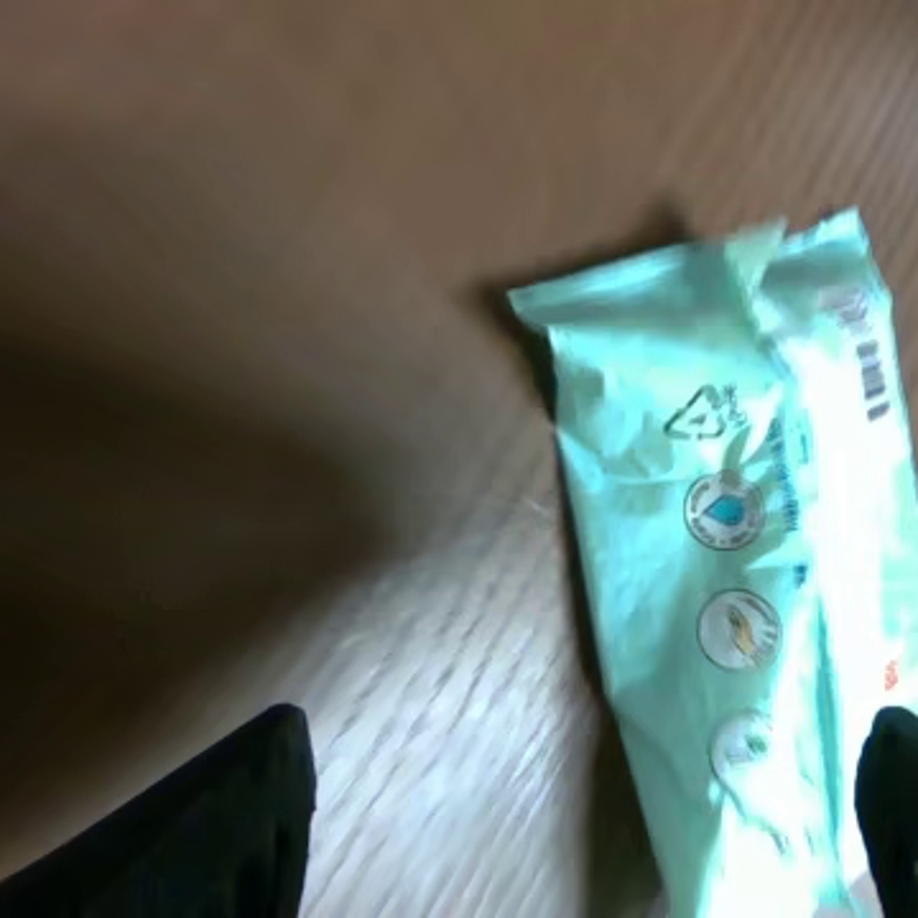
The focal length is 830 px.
The lateral offset of the pale green pouch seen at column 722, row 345 from the gripper fingertips is 1 in right.
The TCP, moving up or down in the tool frame to center on the pale green pouch, needs to go 1 in up.
